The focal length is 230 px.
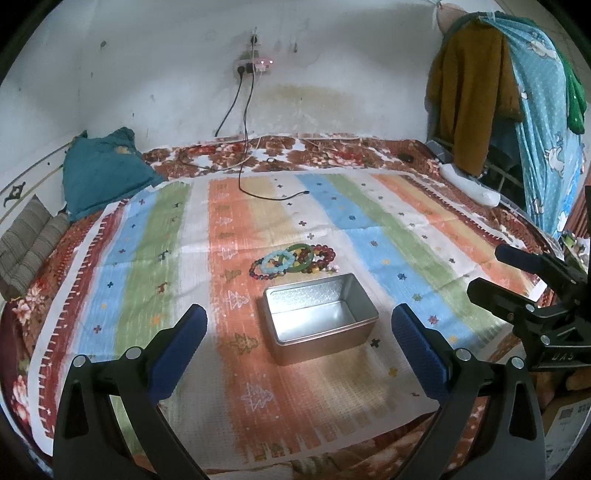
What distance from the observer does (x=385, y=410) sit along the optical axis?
0.211m

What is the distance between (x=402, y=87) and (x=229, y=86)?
0.992 metres

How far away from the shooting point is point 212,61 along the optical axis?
29.29 inches

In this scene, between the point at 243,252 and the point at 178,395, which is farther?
the point at 243,252

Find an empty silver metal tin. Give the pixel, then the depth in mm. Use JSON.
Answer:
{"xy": [320, 317], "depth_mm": 346}

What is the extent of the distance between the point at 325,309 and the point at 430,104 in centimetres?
151.9

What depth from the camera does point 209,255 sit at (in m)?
0.443

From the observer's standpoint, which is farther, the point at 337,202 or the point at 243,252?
the point at 337,202

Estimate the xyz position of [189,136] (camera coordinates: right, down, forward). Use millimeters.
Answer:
(-543, -530, 943)

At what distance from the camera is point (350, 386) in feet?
0.822

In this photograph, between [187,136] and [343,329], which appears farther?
[187,136]

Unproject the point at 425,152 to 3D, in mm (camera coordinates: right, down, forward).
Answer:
(751, -544, 1125)

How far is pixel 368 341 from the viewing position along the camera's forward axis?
31.5 centimetres

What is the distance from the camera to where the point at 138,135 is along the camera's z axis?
838mm

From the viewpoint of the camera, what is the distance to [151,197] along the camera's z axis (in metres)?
0.614

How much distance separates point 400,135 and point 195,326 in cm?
151.8

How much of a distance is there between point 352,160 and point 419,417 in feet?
3.384

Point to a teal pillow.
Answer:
(100, 170)

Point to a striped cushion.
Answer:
(29,243)

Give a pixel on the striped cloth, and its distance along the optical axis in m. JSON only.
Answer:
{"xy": [177, 236], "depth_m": 0.479}

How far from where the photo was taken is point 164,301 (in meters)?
0.337

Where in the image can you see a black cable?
(246, 145)
